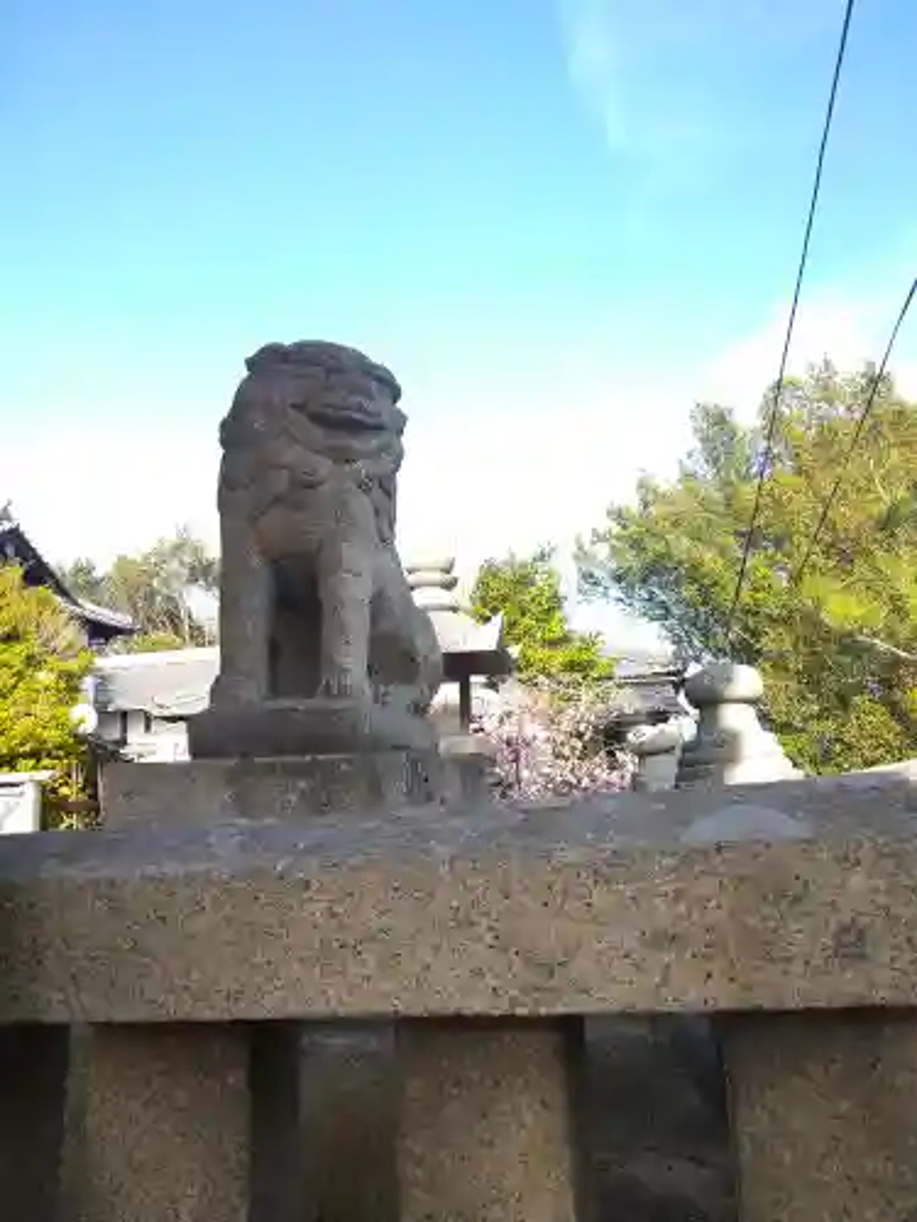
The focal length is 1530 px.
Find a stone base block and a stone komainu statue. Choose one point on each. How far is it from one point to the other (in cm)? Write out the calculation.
Stone base block: at (272, 788), depth ≈ 306.5 cm
Stone komainu statue: at (319, 538), depth ≈ 332.3 cm
Offset across the image ≈ 51.6 cm
Depth offset = 332.3 - 306.5 = 25.8 cm
Distance = √(offset across the image² + depth offset²) = √(51.6² + 25.8²) = 57.7 cm
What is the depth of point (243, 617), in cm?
332.6
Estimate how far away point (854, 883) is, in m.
2.157
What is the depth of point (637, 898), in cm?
217.0
